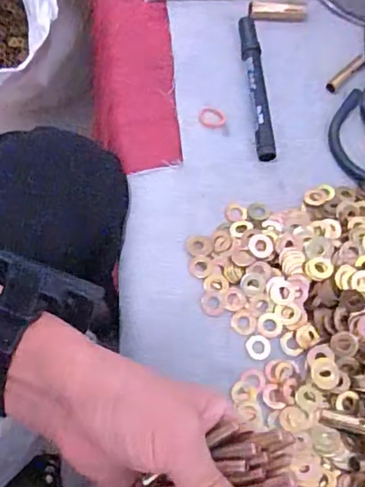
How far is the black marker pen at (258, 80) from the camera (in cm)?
42.4
